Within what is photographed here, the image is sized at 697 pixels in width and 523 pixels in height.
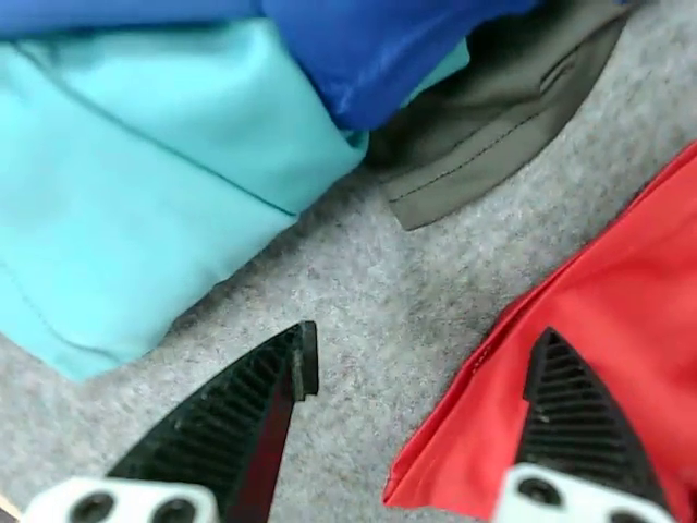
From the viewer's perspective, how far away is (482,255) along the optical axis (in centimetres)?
17.0

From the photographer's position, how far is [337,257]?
17.0 centimetres

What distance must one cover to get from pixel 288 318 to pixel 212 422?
0.09 m

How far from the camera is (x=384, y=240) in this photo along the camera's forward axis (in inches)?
6.62

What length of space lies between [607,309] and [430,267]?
6.1 cm

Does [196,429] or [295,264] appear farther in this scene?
[295,264]

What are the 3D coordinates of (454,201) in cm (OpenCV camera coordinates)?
(4.0, -1.8, 16.4)

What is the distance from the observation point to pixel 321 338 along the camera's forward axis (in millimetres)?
178

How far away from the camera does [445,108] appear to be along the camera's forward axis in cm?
15.3

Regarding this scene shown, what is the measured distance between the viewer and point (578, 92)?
0.15 metres

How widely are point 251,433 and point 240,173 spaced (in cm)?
5.8

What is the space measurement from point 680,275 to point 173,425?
0.16 m

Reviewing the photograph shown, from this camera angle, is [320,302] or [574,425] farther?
[320,302]

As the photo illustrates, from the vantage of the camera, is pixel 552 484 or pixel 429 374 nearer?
pixel 552 484

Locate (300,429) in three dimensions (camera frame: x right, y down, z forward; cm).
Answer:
(-1.3, 6.6, 18.9)

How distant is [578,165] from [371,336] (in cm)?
9.0

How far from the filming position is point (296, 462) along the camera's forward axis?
192mm

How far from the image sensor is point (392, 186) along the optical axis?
0.530ft

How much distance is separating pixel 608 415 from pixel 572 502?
27 millimetres

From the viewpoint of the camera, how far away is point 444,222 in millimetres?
166

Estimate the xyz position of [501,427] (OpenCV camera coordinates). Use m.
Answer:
(0.060, 0.062, 0.180)
